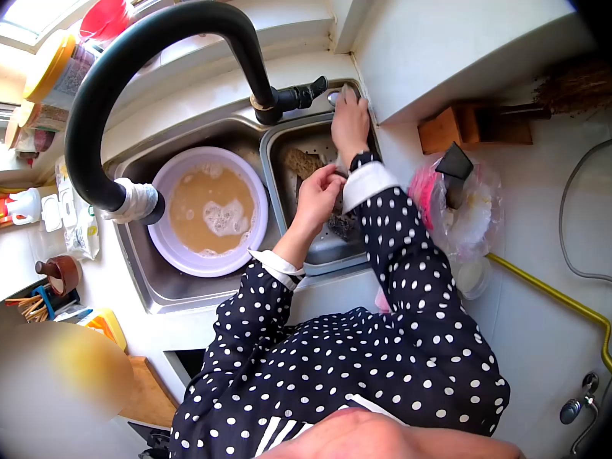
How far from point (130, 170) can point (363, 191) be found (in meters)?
0.53

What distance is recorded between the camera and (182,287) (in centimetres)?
53.4

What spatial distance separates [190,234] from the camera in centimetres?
59.9

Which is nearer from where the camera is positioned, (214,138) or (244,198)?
(214,138)

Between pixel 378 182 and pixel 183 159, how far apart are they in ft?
1.59

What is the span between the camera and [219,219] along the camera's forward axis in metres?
0.60

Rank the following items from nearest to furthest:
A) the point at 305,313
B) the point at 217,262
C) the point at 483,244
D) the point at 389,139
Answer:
1. the point at 483,244
2. the point at 389,139
3. the point at 305,313
4. the point at 217,262

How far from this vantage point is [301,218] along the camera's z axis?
13.60 inches

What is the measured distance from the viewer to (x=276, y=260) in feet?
1.10

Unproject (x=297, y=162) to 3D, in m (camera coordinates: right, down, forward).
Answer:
(-0.017, -0.143, 0.490)

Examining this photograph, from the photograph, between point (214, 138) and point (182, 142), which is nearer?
point (182, 142)

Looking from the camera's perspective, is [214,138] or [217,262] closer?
[214,138]

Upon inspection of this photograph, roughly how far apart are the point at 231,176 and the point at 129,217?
42.7cm

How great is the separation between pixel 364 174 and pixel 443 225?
14.4cm

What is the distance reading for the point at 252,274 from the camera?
33.5 cm

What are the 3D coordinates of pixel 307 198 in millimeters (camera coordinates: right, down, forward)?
(2, -46, 351)

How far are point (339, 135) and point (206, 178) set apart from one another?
377 mm

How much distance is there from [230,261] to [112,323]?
1.244 feet

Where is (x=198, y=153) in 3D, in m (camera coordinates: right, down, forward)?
(-0.277, -0.201, 0.547)

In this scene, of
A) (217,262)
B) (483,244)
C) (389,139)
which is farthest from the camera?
(217,262)

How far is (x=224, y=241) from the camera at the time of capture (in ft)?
2.01

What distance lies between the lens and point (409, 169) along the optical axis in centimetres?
43.5

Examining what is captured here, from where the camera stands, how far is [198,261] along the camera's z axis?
565 millimetres
